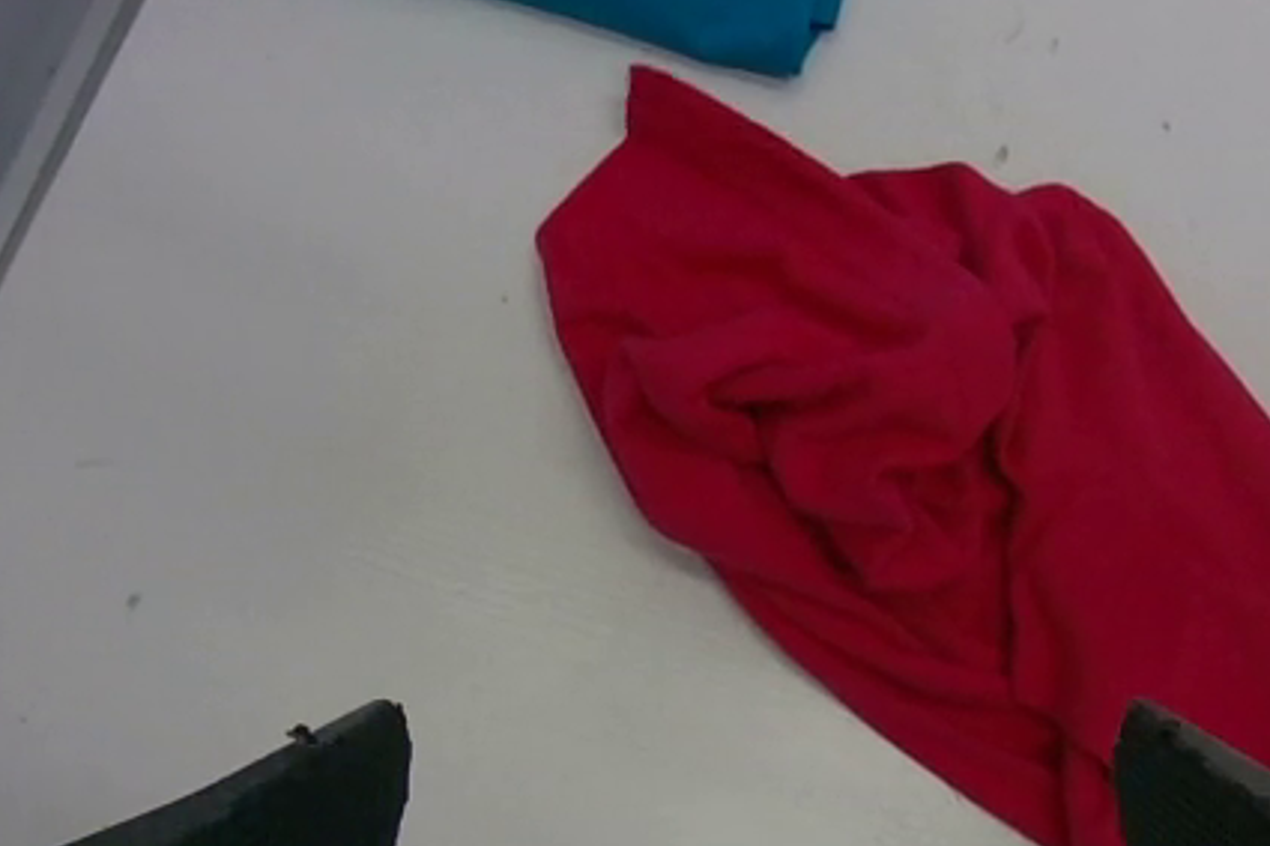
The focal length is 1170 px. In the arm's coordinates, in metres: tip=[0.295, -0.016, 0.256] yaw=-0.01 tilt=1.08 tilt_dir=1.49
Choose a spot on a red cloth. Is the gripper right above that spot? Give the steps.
Red cloth: pixel (948, 437)
Where the gripper would land: (672, 834)
Offset right in the image: about 0.076 m
Offset up in the image: about 0.115 m
Image right, in the arm's axes = (cos(yaw), sin(yaw)) = (cos(-0.01), sin(-0.01)) = (1.000, -0.010)
Image up, in the arm's axes = (-sin(yaw), cos(yaw)) = (0.010, 1.000)
Move = offset right * image right + offset up * image up = 0.076 * (1.000, -0.010) + 0.115 * (0.010, 1.000) = (0.077, 0.114) m
New position = tip + move = (0.295, -0.016) + (0.077, 0.114) = (0.372, 0.098) m
Distance to move = sqrt(0.077^2 + 0.114^2) = 0.138 m
Lined up (within 0.02 m)? 0.138 >= 0.02, so no
